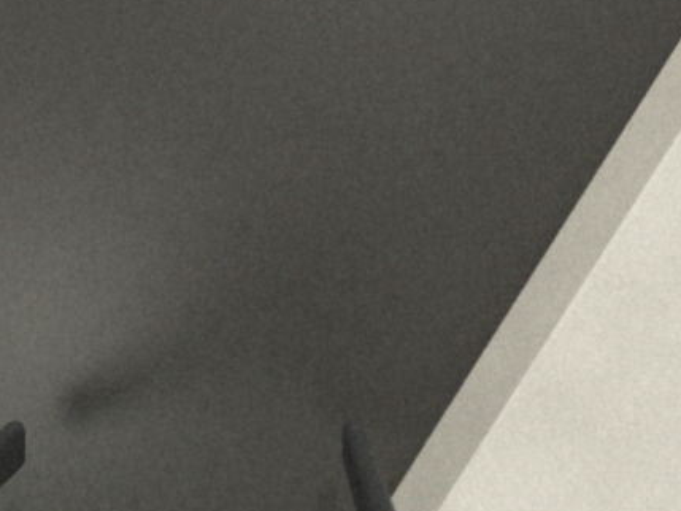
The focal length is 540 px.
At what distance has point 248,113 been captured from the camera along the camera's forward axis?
0.134m

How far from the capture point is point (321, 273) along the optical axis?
0.460 feet

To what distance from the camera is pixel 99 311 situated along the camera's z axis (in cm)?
13.7

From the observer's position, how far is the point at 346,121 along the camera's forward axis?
0.447 feet

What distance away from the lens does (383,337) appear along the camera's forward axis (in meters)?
0.143

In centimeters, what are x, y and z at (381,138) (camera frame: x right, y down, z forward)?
(1.0, -3.0, 13.8)

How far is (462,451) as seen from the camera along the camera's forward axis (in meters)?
0.129

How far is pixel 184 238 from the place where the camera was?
13.6cm

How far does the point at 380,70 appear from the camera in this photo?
0.445ft

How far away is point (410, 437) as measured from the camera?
5.79 inches

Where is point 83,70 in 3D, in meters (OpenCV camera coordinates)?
(-0.066, -0.048, 0.129)

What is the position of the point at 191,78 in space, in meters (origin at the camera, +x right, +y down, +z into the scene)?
(-0.038, -0.045, 0.132)
